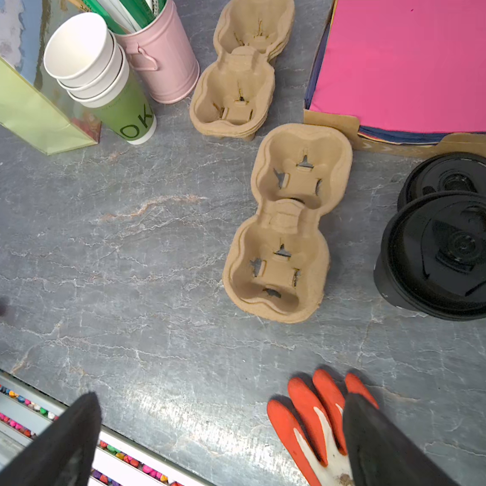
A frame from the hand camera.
If grasping right here misses the black lidded takeout coffee at (x=452, y=257), should the retry be further to the left or right in the camera view?
A) left
B) right
=> B
In a left-right flipped copy of this image, is the gripper to the right or left of the black lidded takeout coffee at (x=452, y=257)?
A) left
B) right
=> B
